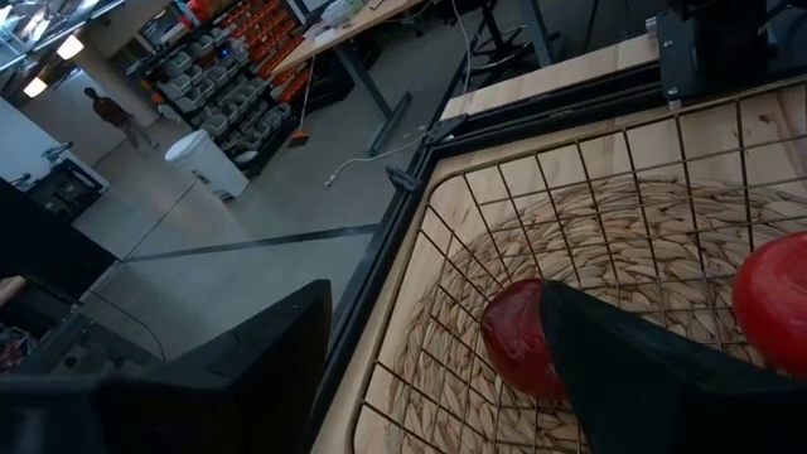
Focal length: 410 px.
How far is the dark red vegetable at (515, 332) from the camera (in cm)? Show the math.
Real span ≈ 7.0 cm
Endpoints: (506, 287), (529, 393)
Span in pixels = √((529 − 506)² + (393 − 287)²) = 108 px
Depth = focal length × real span / span in pixels = 410 × 7.0 / 108 = 26.6 cm
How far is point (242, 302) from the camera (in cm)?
234.7
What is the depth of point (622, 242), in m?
0.351
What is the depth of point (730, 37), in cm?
39.6
